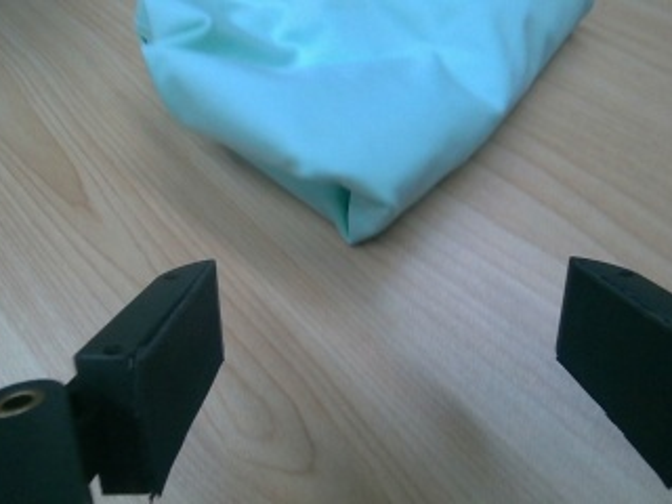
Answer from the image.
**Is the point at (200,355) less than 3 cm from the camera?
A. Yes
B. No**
B.

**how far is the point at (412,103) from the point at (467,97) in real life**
2.3 cm

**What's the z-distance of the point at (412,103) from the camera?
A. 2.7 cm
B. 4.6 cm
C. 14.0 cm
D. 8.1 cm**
C.

